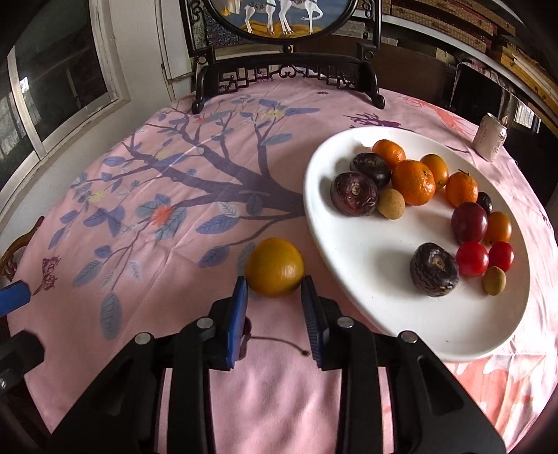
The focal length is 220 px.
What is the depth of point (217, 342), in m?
0.072
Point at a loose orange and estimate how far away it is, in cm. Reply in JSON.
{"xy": [274, 267], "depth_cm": 11.5}
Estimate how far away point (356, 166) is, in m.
0.180
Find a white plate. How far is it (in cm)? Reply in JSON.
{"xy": [366, 244], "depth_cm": 15.2}
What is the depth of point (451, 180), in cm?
16.4
